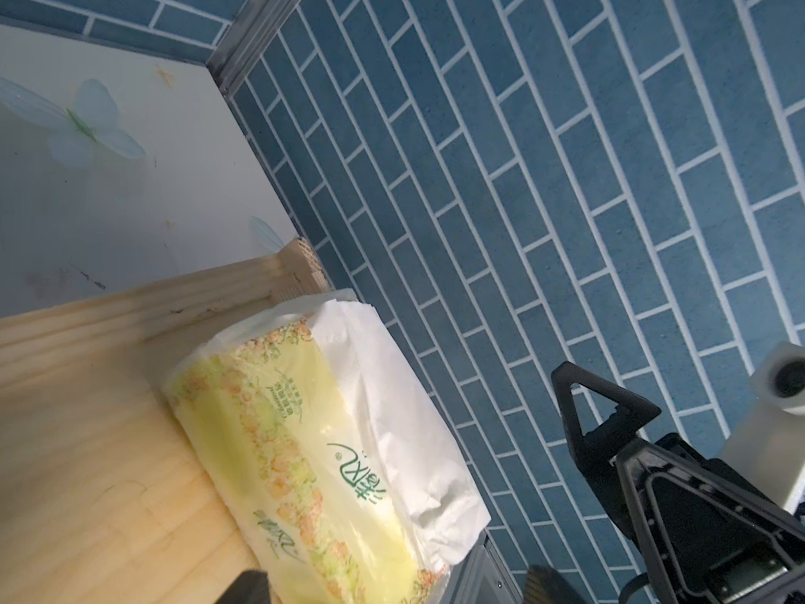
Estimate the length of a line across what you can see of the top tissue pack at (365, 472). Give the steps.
Actual span ≈ 10.3 cm
Edges: (245, 539), (446, 428)
Span in the image = sqrt((446 - 245)^2 + (539 - 428)^2) = 230 px
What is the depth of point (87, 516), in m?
0.122
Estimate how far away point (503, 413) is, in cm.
59.8
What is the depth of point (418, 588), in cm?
15.7
